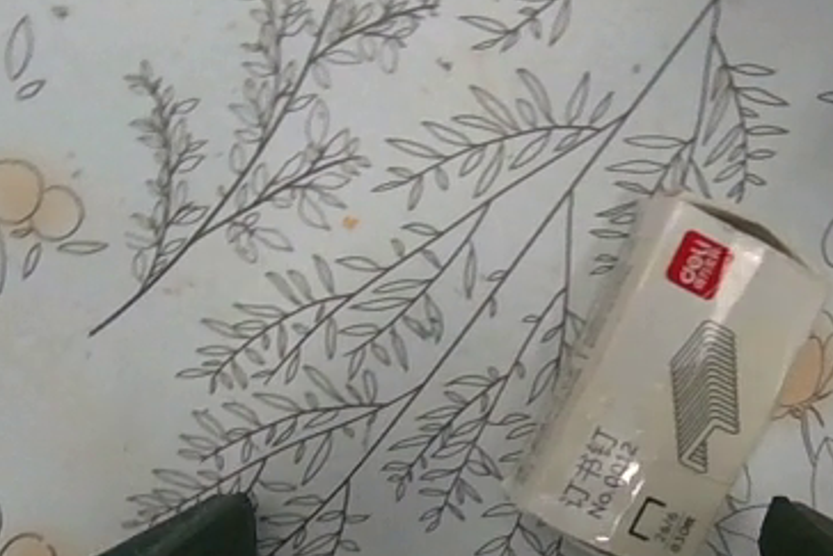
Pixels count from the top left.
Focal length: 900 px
Sideways distance, fingertips to the small cream-white box at <696, 332>?
(a) 2.9 cm to the right (b) 2.9 cm to the left
a
The small cream-white box at <696, 332>: still ahead of the fingertips after they advance 3 cm in the direction they face?
(a) No (b) Yes
a
